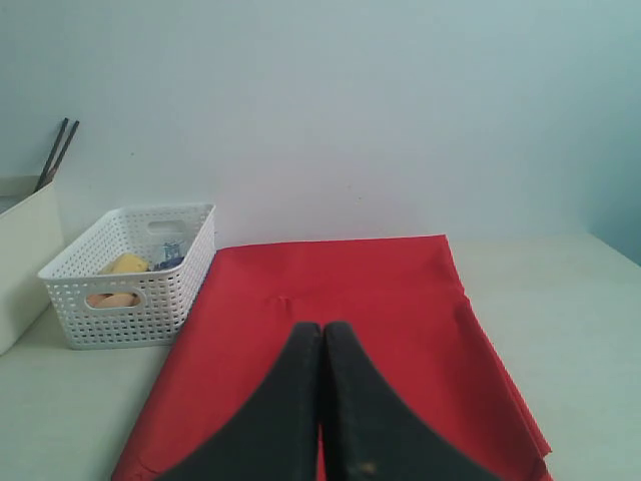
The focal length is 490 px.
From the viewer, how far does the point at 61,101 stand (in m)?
0.618

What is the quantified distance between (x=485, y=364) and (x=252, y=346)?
218 mm

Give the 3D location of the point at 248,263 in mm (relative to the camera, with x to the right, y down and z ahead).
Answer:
(-93, 55, 652)

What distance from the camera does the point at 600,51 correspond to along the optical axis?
0.615m

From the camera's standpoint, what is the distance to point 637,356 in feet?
1.524

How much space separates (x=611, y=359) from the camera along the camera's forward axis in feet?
1.515

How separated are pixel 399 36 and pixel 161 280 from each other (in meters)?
0.393

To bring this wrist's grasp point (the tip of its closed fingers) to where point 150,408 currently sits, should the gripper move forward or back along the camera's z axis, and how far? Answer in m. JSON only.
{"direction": "forward", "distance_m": 0.294}

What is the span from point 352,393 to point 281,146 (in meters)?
0.584

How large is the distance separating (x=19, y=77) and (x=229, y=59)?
0.255m

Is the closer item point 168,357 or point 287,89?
point 168,357

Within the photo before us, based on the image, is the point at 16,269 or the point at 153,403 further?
the point at 16,269

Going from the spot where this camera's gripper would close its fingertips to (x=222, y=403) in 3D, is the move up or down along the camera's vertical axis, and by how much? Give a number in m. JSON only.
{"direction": "down", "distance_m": 0.121}

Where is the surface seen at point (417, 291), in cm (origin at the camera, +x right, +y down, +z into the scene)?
(11.2, 7.9, 56.2)

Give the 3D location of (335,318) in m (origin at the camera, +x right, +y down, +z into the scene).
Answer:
(0.017, 0.103, 0.525)

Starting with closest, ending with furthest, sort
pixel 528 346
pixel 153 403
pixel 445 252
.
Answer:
pixel 153 403 < pixel 528 346 < pixel 445 252

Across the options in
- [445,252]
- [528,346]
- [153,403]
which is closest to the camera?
[153,403]

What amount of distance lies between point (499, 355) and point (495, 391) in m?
0.079

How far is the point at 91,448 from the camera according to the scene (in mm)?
394

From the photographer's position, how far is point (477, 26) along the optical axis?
1.963 feet

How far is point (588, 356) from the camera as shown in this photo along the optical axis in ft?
1.535

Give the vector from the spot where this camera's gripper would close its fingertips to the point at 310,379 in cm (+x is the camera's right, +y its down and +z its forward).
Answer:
(-0.3, -0.5, -3.1)

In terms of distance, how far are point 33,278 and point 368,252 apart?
400 millimetres

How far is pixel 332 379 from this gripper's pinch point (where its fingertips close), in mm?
30

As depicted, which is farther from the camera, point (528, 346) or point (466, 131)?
point (466, 131)

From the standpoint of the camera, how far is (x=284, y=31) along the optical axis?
0.592 m

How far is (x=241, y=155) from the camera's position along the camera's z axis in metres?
0.654
